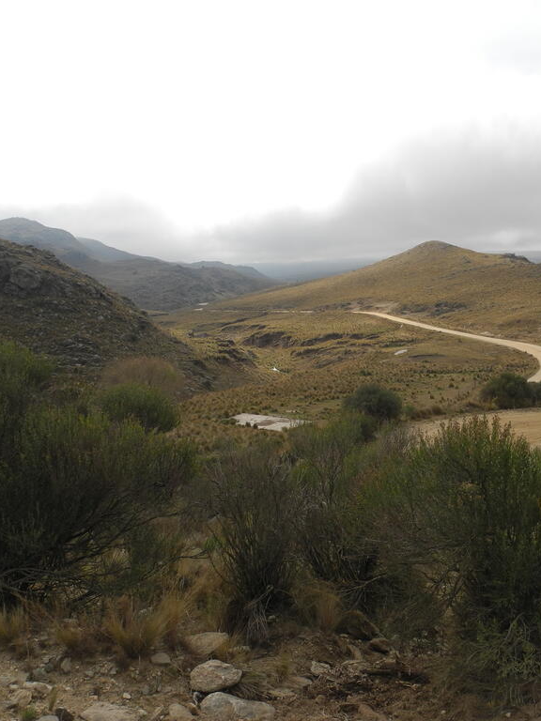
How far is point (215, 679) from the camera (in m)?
3.115
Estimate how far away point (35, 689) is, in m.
3.102
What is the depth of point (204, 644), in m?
3.719
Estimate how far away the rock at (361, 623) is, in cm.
358.4
